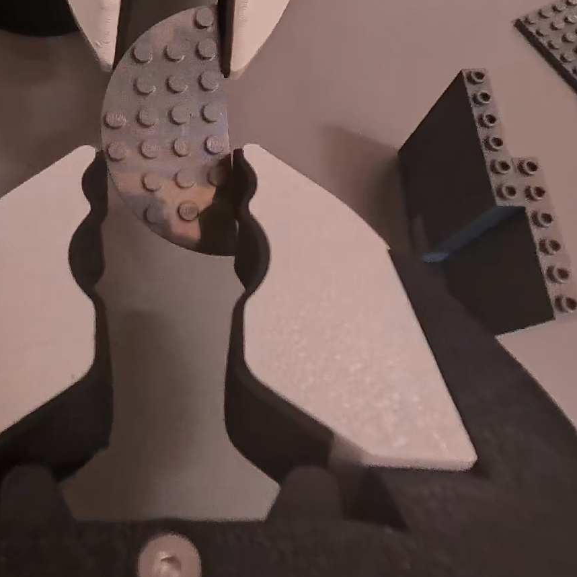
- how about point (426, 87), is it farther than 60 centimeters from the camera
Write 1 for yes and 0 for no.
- 0
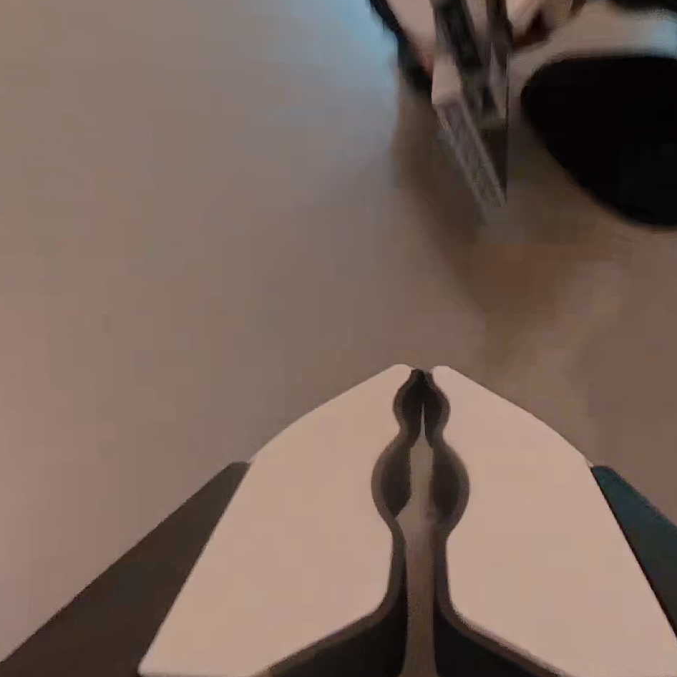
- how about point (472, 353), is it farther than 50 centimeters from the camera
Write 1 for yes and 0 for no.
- 0
